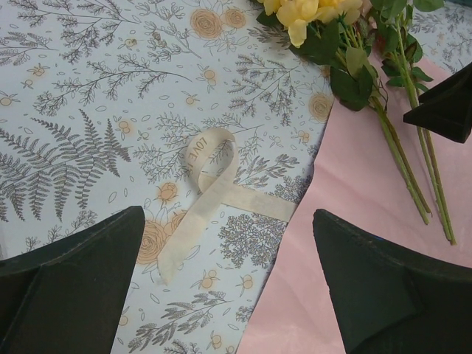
From the fingertips, how far forward (along the gripper axis) is the looped cream ribbon? Report lengths in millimeters. Digits only.

109

Lateral offset direction of the looped cream ribbon relative to the TCP: left or right?

left

